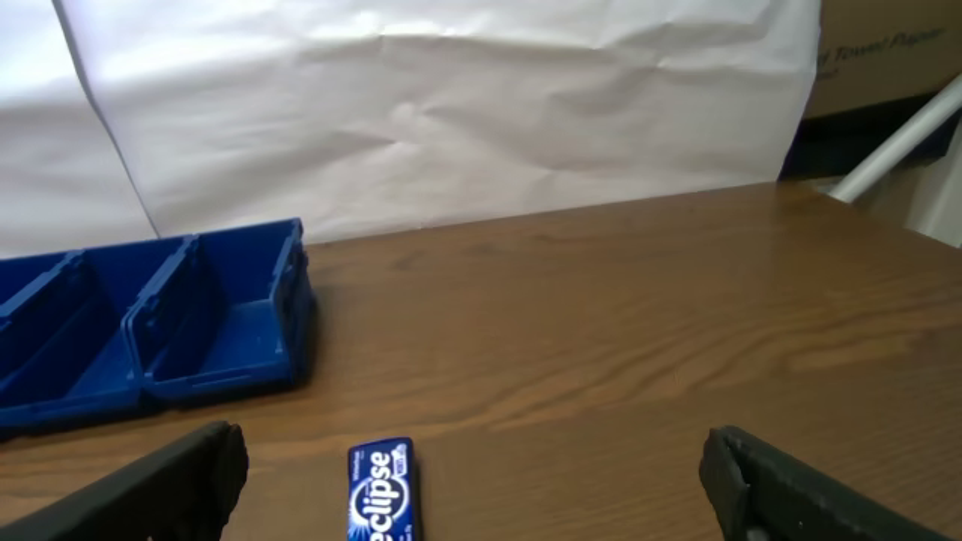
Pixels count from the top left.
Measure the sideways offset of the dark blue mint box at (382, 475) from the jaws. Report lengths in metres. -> 0.056 metres left.
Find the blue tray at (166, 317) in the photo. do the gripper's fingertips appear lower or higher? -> Lower.
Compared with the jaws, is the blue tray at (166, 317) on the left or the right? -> Left.
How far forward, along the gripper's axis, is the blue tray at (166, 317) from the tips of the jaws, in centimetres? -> Approx. 23.1 centimetres.
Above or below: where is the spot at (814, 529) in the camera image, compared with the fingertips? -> Below.
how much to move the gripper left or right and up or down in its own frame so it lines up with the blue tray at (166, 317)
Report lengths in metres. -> 0.239 metres left, then 0.129 metres down.
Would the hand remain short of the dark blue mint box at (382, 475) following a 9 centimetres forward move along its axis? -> Yes.
